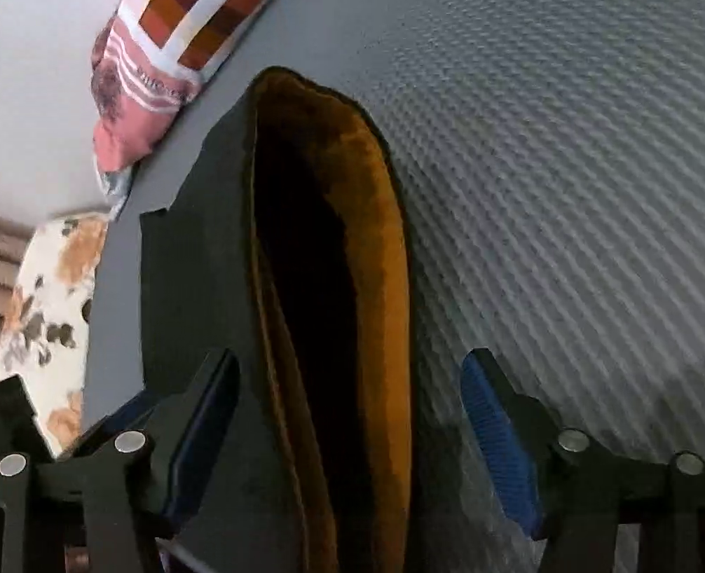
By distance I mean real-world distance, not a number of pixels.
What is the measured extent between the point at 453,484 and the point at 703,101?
0.424 ft

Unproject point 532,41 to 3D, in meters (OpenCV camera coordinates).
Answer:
(0.064, -0.083, 0.123)

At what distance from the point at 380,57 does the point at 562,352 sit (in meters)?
0.159

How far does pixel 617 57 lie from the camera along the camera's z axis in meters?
0.097

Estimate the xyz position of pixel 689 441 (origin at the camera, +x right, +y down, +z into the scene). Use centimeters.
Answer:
(7.7, 3.8, 7.2)

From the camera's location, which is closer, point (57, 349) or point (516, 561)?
point (516, 561)

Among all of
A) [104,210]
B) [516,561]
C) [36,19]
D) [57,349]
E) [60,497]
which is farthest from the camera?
[104,210]

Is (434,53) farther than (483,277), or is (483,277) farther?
(434,53)

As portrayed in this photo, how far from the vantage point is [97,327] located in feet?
2.183

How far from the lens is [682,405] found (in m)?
0.076

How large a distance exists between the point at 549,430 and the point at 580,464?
11 millimetres

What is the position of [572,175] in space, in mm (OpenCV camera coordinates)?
(63, -30, 109)

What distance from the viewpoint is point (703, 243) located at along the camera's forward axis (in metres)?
0.077

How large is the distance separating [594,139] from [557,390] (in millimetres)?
70

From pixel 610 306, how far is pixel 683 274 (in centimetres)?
2.1

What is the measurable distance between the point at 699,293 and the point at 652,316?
0.013m

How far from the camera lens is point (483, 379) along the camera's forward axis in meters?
0.095

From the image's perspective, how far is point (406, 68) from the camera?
6.79 inches

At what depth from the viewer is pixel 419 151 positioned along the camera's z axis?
0.159 metres

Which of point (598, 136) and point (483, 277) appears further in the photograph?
point (483, 277)

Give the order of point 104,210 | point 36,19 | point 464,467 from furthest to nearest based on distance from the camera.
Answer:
point 104,210 → point 36,19 → point 464,467

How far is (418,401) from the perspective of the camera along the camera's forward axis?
137mm

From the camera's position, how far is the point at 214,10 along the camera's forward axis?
0.333 meters
